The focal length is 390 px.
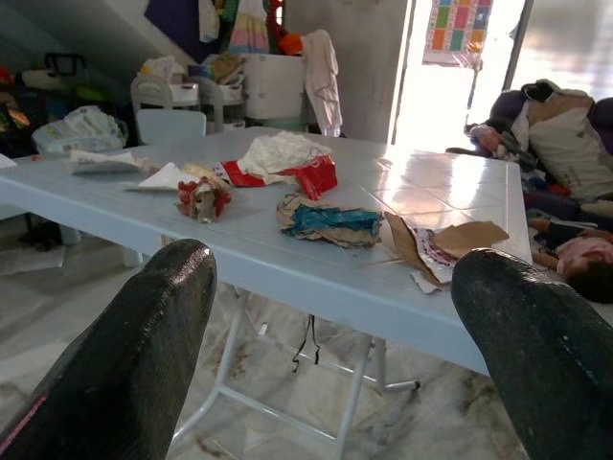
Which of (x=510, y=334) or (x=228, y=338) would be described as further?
(x=228, y=338)

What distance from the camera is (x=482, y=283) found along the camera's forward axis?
3.55 inches

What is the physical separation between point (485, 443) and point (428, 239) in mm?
861

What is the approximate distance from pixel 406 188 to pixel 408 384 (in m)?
0.731

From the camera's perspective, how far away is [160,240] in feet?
1.443

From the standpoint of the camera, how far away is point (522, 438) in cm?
7.6

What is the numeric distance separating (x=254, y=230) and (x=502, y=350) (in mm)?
387

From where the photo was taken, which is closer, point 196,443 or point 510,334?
point 510,334

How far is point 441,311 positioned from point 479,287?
0.809 ft

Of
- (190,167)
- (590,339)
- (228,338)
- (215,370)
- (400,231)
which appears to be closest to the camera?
(590,339)

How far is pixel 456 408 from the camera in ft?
3.627

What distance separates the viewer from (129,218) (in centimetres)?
46.1

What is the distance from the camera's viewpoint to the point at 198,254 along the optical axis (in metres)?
0.094

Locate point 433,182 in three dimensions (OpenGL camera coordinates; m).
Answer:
(0.228, 0.081, -0.704)

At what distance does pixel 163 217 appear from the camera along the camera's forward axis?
0.472 metres

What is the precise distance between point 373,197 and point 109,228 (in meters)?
0.366

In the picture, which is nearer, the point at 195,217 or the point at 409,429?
the point at 195,217

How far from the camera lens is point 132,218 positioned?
1.513 ft

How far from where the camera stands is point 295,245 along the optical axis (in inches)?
16.59

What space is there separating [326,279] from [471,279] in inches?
10.52

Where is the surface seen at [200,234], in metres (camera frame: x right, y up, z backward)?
(-0.119, -0.008, -0.432)

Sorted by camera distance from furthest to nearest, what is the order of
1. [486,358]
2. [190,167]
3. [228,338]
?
[228,338] → [190,167] → [486,358]

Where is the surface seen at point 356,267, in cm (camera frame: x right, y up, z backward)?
(4.8, -4.0, -38.3)
